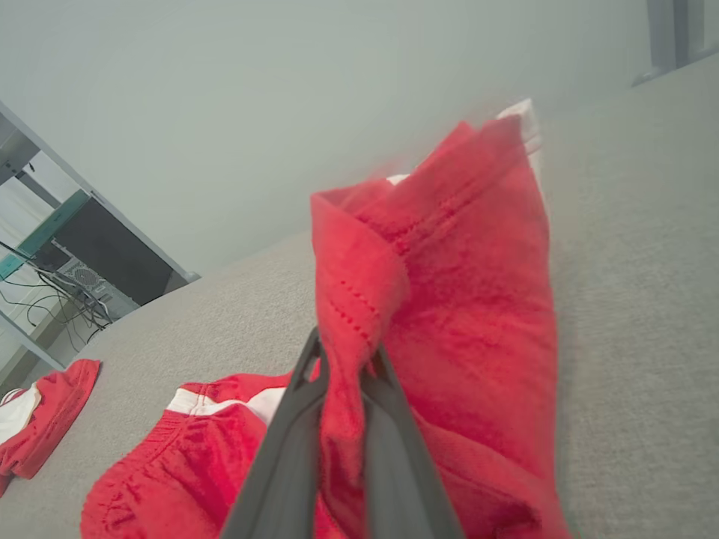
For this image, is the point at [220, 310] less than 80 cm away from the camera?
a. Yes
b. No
a
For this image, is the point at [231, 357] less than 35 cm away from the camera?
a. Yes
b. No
a
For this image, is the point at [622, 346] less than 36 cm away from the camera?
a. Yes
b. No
a
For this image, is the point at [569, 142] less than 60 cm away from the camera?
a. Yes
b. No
a
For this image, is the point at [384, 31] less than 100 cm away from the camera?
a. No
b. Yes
b
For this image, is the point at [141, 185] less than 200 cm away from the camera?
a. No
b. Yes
b
